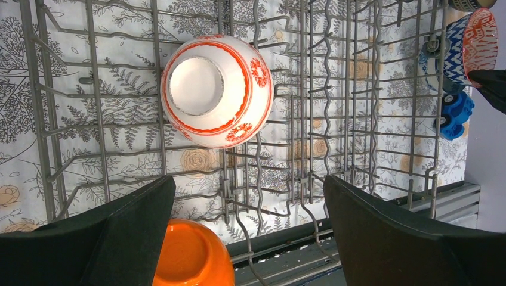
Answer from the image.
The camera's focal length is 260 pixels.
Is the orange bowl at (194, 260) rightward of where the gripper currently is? No
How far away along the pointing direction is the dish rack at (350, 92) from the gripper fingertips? About 24.3 cm
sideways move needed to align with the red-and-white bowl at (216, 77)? 2.7 cm left
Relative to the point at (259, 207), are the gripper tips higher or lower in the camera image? Higher
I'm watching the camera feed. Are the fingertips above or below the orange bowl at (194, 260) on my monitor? Above
